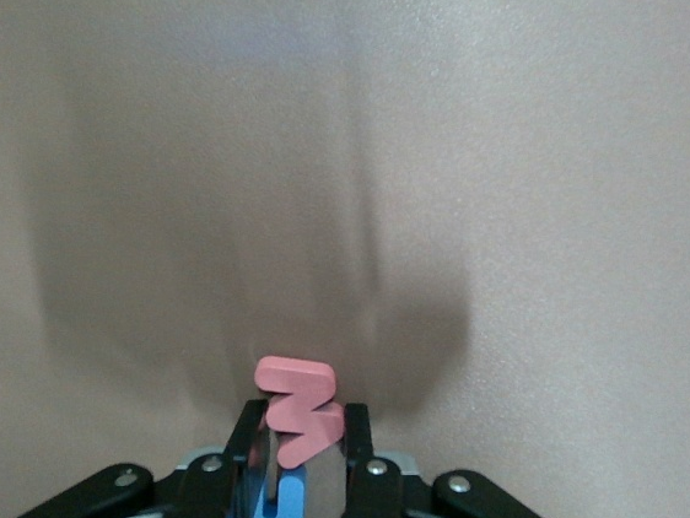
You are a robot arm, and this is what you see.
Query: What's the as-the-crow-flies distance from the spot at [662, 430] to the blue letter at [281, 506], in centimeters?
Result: 12 centimeters
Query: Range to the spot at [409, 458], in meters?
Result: 0.15 meters
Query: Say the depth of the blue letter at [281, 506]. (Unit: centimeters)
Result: 15 centimeters
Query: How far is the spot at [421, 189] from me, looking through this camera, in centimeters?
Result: 14 centimeters
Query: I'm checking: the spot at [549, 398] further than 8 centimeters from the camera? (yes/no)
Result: Yes
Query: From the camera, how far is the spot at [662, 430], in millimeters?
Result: 150 millimeters
